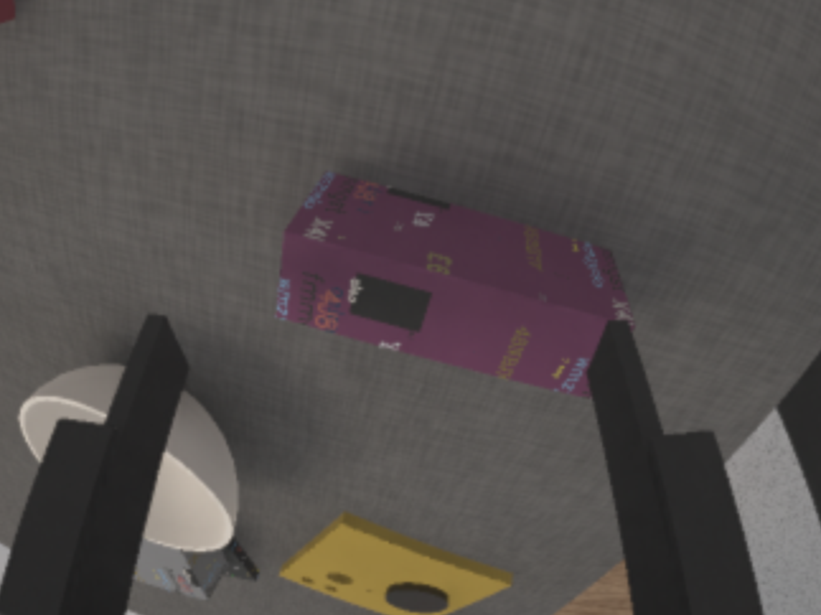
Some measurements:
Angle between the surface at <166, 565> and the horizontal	13°
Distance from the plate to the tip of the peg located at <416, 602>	0.007m
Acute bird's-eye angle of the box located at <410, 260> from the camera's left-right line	13°
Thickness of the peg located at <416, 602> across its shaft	0.048m
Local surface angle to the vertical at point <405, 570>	89°
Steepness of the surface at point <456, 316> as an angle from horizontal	0°
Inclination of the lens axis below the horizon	52°
